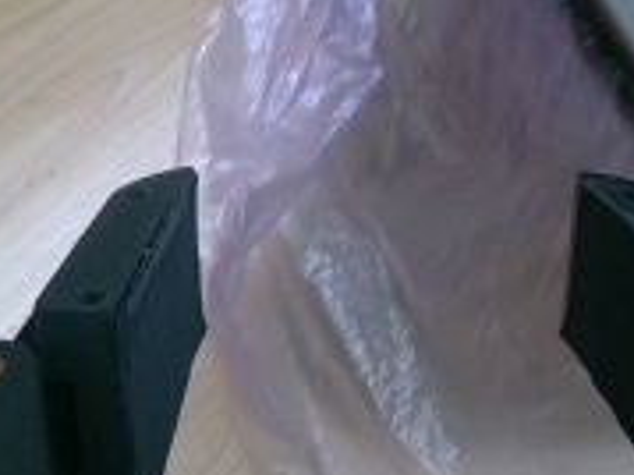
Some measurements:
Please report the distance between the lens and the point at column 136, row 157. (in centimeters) approximately 36.3 centimeters
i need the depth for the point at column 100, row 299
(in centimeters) approximately 7.4 centimeters
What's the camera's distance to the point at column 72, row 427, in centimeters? approximately 7.5 centimeters
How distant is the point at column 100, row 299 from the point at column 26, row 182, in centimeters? approximately 29.3 centimeters
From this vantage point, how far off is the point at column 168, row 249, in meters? approximately 0.089 meters
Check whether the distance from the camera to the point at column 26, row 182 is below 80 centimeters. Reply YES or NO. YES
